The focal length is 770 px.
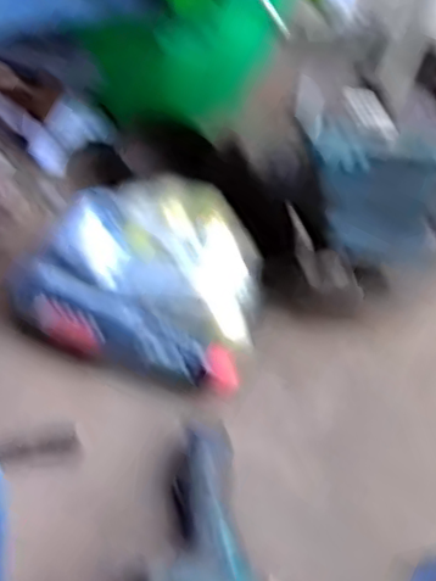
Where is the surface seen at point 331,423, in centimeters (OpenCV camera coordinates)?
(13.4, 15.4, 95.5)

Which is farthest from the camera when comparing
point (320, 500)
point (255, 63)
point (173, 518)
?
point (255, 63)

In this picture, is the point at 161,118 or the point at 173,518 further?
the point at 161,118

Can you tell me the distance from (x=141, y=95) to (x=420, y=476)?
61.9cm

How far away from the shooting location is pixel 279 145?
95.7 cm

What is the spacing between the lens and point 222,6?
3.264 ft

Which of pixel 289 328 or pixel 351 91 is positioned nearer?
pixel 351 91

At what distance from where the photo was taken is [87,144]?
1086 mm

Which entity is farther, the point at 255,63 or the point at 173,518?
the point at 255,63

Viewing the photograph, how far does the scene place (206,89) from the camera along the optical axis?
1.099 meters

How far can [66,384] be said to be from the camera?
904mm

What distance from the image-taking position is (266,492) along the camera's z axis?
3.003 feet

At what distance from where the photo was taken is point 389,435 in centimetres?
95.7

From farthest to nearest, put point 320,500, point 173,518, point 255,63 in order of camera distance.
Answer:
point 255,63, point 320,500, point 173,518

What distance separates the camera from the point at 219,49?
1.051 m

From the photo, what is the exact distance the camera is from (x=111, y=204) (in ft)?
3.062

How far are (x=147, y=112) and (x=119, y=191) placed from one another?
219mm

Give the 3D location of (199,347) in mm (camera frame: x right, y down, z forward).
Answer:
(-23, 64, 910)

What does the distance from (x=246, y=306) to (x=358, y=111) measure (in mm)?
262

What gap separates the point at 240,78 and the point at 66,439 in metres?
0.556

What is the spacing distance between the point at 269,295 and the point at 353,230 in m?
0.158

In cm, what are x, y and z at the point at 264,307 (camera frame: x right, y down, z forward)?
(5.7, 1.9, 97.0)

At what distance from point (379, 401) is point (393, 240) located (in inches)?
8.10
